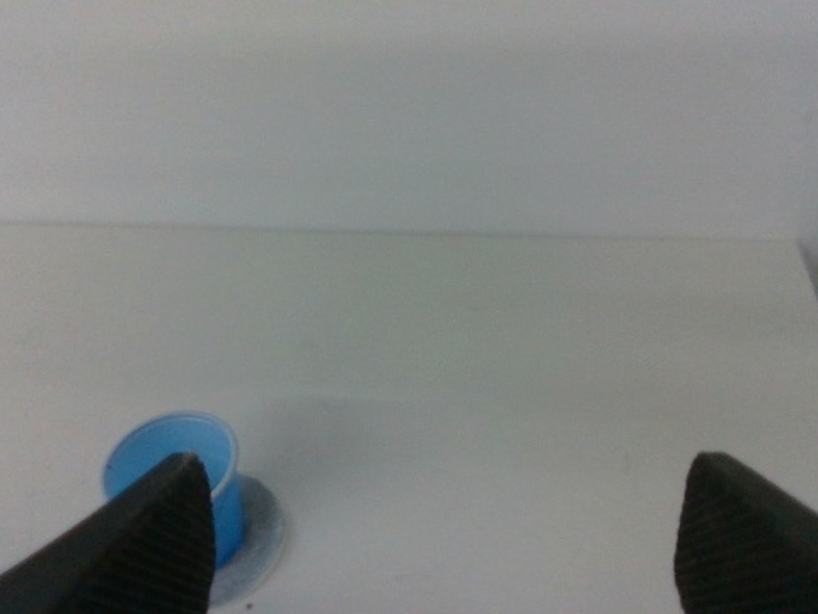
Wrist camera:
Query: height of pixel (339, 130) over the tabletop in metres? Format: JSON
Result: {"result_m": 0.093}
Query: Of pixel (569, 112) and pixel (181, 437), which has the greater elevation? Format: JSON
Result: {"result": "pixel (569, 112)"}
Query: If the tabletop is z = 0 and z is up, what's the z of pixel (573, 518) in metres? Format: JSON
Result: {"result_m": 0.000}
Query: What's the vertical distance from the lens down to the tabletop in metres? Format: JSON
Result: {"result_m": 0.414}
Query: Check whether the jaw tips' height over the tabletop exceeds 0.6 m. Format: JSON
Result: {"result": false}
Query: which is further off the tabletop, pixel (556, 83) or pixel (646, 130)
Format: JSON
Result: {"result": "pixel (556, 83)"}
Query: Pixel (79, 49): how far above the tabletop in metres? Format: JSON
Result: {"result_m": 0.157}
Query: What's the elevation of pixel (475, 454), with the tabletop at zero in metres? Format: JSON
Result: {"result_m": 0.000}
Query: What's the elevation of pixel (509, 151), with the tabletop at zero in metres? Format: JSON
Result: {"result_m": 0.077}
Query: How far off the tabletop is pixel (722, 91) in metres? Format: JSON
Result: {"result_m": 0.130}
